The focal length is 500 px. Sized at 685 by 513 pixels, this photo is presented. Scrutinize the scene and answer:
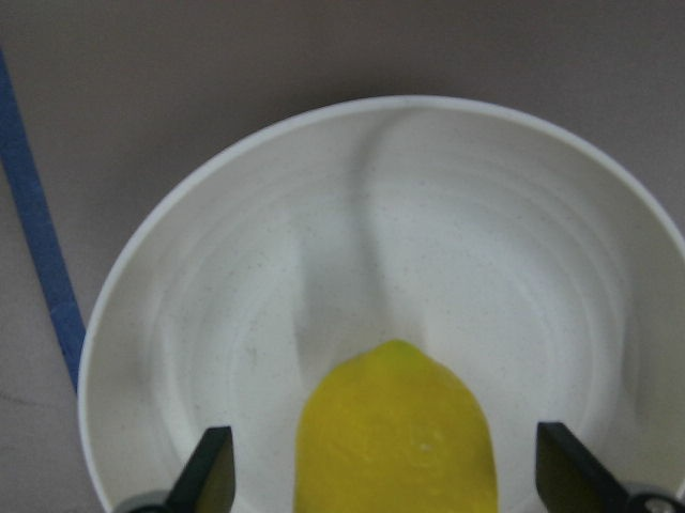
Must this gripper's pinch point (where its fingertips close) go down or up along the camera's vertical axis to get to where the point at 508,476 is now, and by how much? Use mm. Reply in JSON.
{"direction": "down", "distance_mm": 26}

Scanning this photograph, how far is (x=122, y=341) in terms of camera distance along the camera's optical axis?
0.498 feet

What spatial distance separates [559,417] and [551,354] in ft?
0.085

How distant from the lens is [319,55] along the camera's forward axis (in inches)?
5.98

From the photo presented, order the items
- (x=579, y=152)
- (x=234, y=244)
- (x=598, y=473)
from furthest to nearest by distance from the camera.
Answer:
1. (x=234, y=244)
2. (x=579, y=152)
3. (x=598, y=473)

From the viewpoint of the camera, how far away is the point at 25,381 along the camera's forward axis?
17.4 cm

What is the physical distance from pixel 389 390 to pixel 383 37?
10.5cm

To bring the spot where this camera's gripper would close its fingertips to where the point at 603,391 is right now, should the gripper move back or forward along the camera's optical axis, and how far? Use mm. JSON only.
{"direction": "forward", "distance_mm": 19}

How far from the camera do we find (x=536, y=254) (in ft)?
0.544

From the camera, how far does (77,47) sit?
14.8 centimetres

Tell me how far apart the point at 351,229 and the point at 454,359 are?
0.060 m

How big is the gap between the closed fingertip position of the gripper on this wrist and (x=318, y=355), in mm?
34

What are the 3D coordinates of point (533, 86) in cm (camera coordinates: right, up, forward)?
(5.9, 5.4, 15.7)

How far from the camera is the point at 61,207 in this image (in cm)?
16.0

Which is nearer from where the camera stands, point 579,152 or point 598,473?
point 598,473

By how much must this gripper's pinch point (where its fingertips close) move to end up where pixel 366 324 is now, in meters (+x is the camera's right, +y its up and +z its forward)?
(-0.004, 0.034, 0.011)

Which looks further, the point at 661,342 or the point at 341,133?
the point at 661,342

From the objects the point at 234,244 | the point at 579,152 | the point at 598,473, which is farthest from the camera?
the point at 234,244

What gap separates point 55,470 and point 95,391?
0.203ft

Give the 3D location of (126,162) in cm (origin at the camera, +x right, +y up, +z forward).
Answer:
(-6.9, 3.0, 15.7)

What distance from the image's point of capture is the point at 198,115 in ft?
0.507

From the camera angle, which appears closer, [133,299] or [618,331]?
[133,299]

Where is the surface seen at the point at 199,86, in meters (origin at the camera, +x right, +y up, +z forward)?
(-0.044, 0.052, 0.152)

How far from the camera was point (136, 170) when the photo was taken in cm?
15.8

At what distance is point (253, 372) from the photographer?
17.3 centimetres

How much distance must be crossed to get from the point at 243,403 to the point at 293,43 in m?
0.121

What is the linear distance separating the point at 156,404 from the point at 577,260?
0.149 meters
